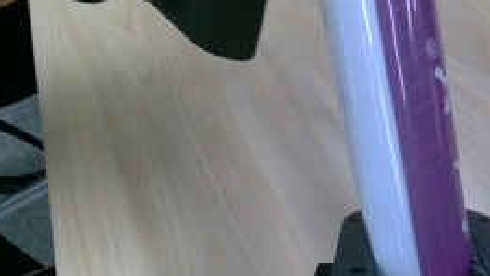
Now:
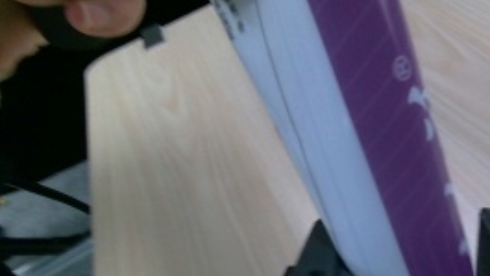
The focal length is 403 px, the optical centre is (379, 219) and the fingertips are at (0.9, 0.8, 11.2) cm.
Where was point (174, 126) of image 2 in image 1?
[130, 47]
